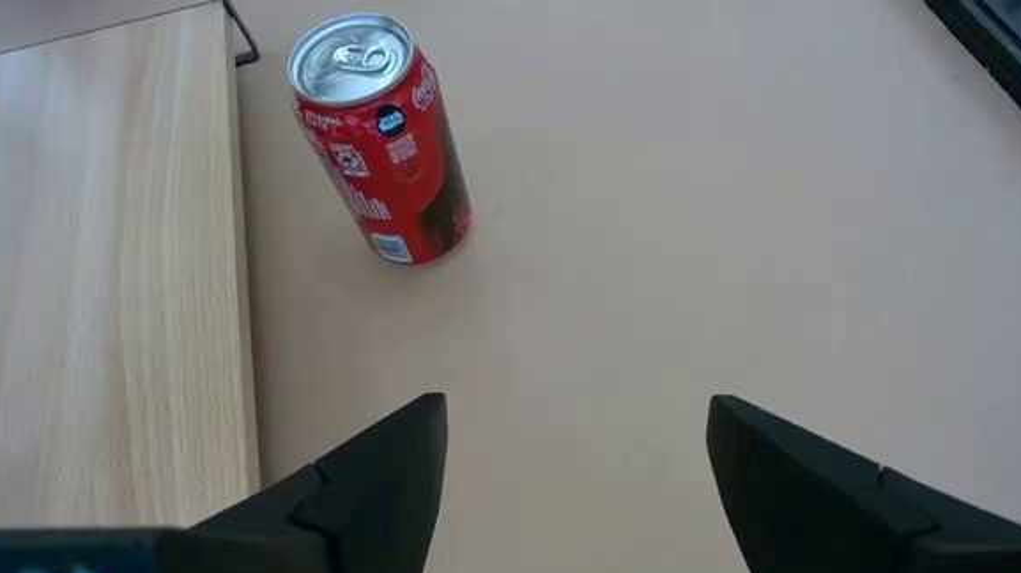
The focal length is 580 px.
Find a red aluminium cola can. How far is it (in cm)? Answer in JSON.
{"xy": [368, 106], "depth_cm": 22.9}
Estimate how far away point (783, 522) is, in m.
0.081
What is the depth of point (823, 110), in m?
0.368
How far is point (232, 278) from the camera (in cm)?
29.1
